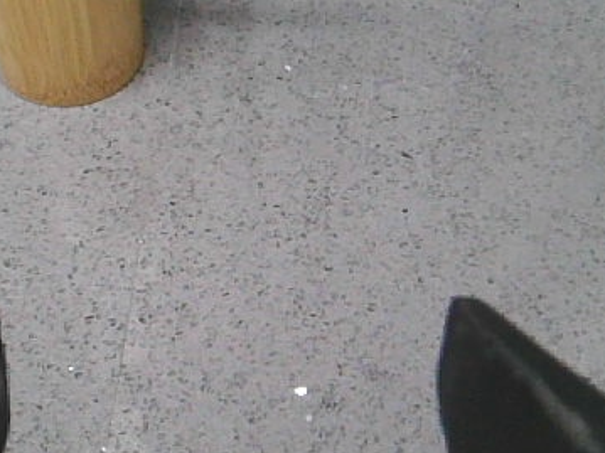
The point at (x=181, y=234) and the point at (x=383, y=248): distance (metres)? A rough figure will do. 0.09 metres
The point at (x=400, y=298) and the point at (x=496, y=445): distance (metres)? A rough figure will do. 0.26 metres
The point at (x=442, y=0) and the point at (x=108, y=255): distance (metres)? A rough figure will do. 0.25 metres
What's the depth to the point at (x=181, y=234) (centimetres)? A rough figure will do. 37 centimetres
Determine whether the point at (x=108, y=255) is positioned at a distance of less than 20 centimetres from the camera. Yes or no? no
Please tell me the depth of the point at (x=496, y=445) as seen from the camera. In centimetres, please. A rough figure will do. 10 centimetres
